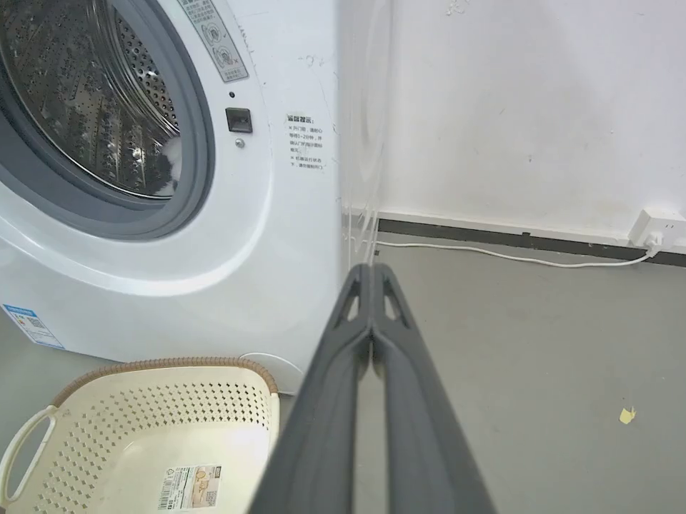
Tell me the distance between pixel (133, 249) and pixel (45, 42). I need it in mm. 319 millimeters
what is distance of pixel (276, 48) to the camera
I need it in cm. 26.3 centimeters
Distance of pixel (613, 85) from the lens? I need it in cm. 65.8 centimeters
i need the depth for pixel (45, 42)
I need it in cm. 48.0 centimeters
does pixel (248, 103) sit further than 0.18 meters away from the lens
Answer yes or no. Yes
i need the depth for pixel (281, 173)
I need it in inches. 12.9 inches
